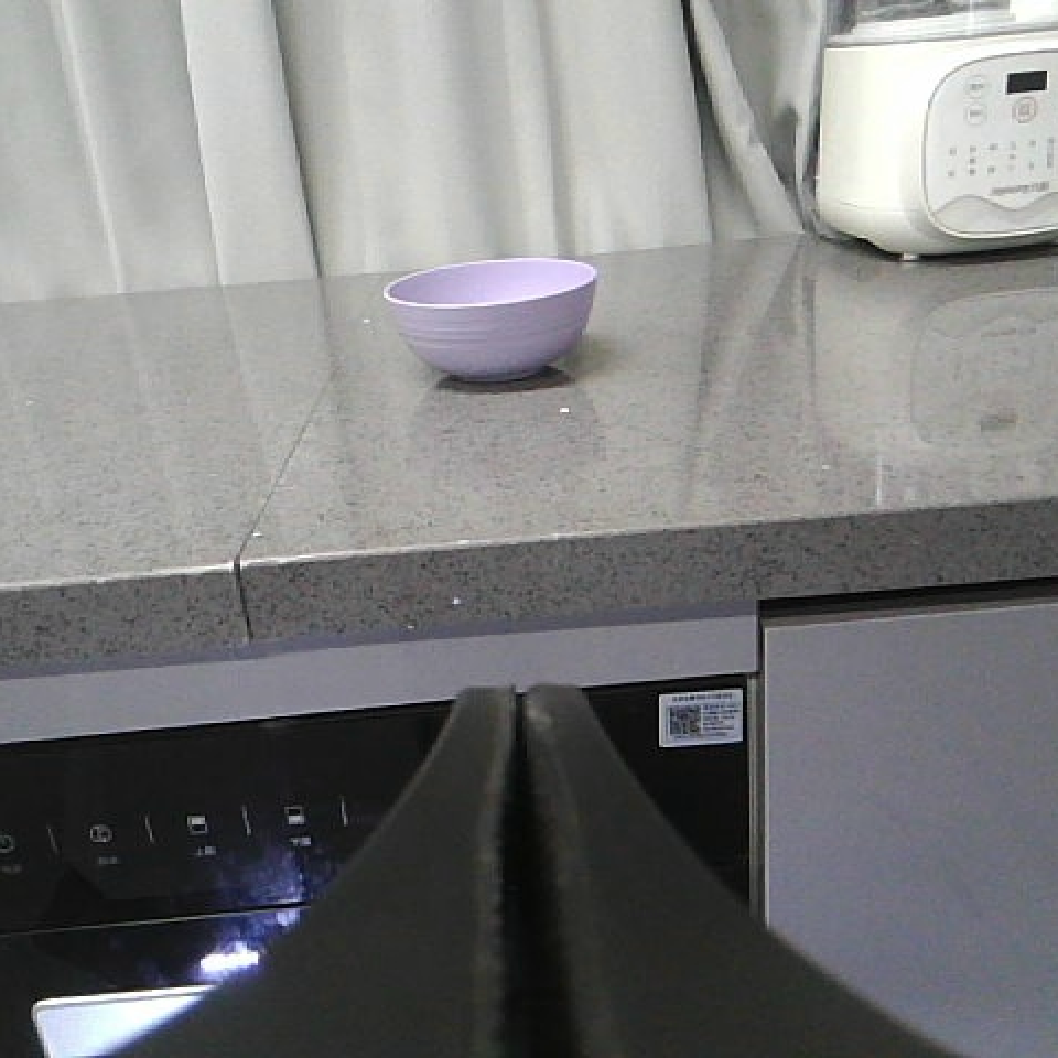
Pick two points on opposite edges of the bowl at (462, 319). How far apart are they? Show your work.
Physical size ~ 11.4 cm
Endpoints: (395, 319), (587, 319)
Size in pixels = 587 - 395 = 192 px
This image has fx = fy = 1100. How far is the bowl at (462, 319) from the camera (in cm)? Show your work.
Depth = focal length * physical size / size in pixels = 1100 * 11.4 / 192 = 65.3 cm
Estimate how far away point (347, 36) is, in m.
1.006
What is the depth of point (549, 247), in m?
1.063
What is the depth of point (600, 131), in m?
1.031
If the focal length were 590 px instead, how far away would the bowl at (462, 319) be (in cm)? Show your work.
Depth = focal length * physical size / size in pixels = 590 * 11.4 / 192 = 35.0 cm
